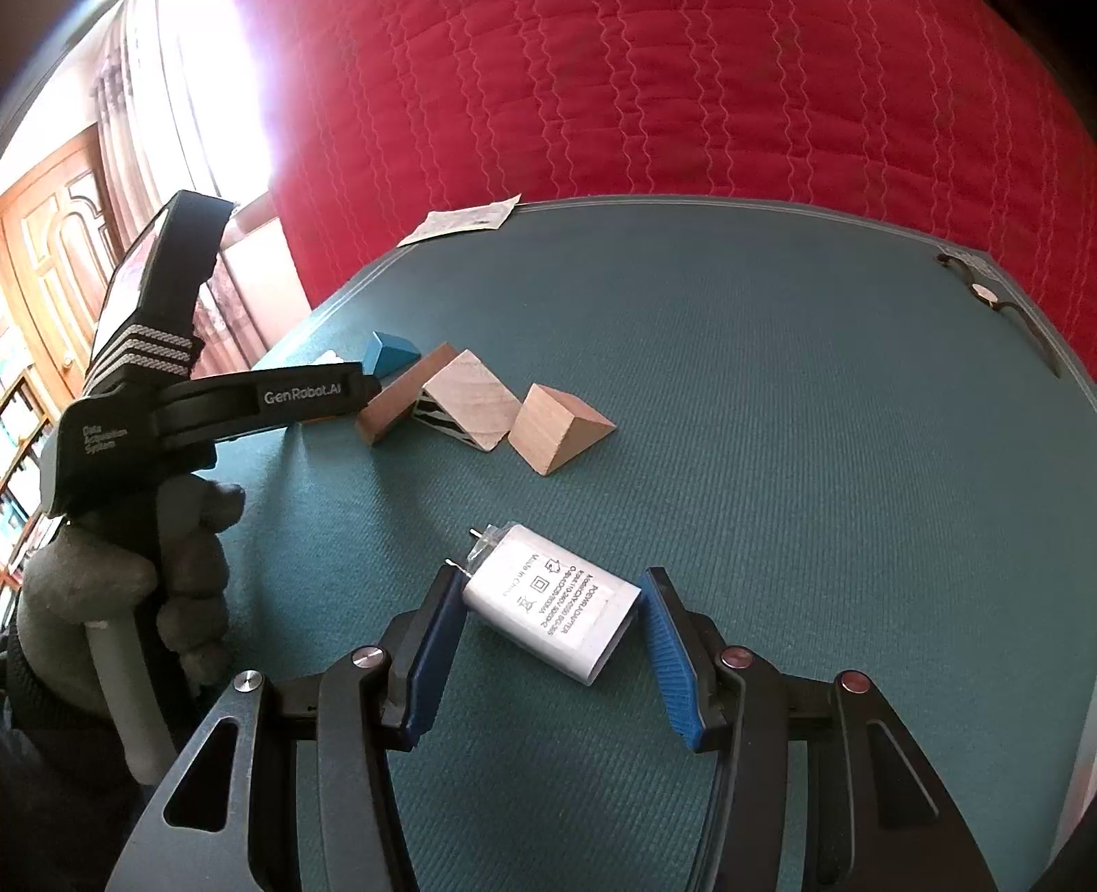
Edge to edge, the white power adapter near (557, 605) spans 2.9 centimeters.
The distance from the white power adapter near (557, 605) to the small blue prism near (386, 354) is 19.5 centimeters.
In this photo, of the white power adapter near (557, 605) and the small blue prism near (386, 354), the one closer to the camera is the white power adapter.
